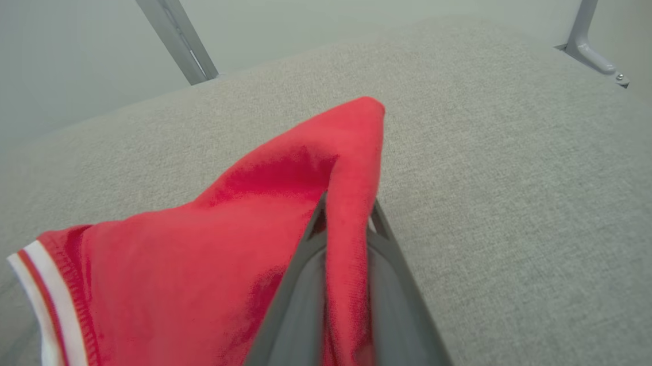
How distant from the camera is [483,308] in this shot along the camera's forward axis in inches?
5.30

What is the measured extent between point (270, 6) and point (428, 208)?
0.546 metres

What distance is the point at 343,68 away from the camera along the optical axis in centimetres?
29.8

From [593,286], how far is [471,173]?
0.085 m

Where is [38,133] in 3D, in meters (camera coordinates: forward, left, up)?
(0.644, 0.657, 0.112)

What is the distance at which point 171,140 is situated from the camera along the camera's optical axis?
0.271m

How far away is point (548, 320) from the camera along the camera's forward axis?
126mm

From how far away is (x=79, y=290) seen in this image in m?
0.168

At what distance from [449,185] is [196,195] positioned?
17.9 centimetres

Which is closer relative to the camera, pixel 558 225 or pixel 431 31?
pixel 558 225

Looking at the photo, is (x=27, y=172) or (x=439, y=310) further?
(x=27, y=172)

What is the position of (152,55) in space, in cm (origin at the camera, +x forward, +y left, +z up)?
(57.6, 35.3, 25.9)

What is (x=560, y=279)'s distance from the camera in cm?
13.5

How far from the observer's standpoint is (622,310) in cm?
12.0

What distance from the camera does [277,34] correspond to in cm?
57.9

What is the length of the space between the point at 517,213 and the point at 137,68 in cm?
70.7

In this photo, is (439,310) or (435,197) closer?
(439,310)

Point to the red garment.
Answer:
(200, 256)
